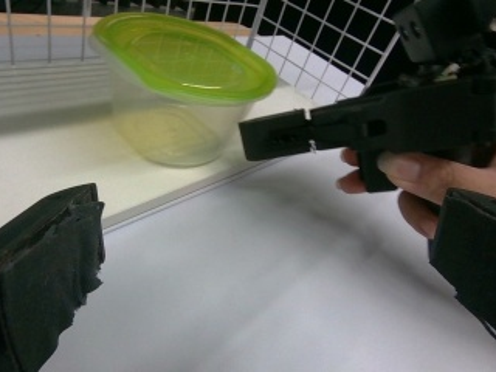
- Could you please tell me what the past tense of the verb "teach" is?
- The past tense of "teach" is "taught".
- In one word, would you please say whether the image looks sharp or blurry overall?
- Blurry
- What's the grasp width for the container near (183, 86)?
- 3.8 inches
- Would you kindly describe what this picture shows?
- A clear container with a green lid sits on a pale surface in front of a white wire grid, while a hand and a black device reach in from the right.
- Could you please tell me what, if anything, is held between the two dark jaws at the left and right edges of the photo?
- Nothing is held between those two jaws.
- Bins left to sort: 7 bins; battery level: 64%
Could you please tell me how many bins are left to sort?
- There are 7 bins left to sort.
